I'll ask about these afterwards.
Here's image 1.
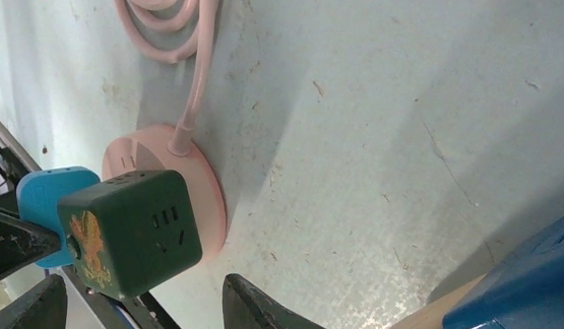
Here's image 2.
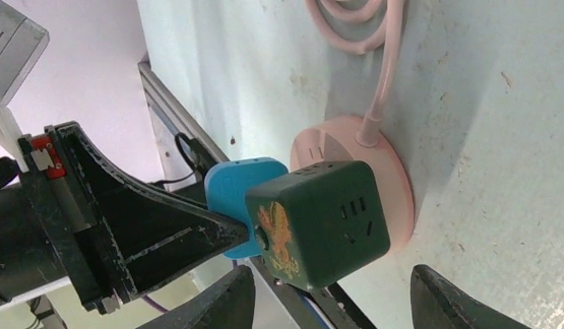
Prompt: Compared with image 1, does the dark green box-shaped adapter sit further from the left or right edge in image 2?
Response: left

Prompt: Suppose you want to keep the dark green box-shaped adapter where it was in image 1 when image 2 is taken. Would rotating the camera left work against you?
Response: yes

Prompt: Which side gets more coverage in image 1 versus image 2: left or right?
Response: right

